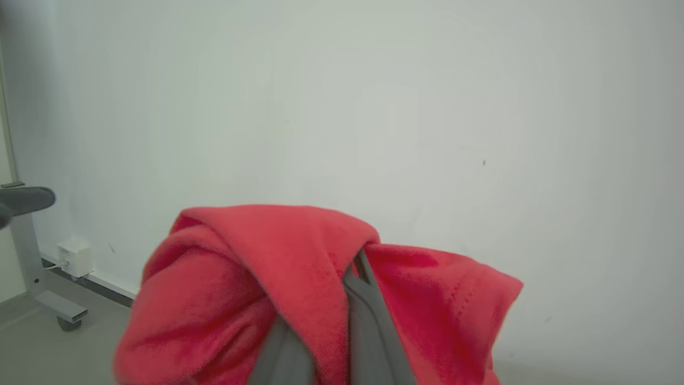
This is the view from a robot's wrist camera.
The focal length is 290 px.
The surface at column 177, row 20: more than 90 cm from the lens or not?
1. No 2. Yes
1.
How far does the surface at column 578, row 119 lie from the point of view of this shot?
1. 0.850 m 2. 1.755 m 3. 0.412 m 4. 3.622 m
3.
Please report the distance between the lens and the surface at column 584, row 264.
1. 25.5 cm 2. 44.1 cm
2.
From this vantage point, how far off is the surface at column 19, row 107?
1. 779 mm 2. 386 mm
1.
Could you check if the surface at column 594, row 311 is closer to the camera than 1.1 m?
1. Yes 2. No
1.
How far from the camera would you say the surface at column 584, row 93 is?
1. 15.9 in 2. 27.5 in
1.
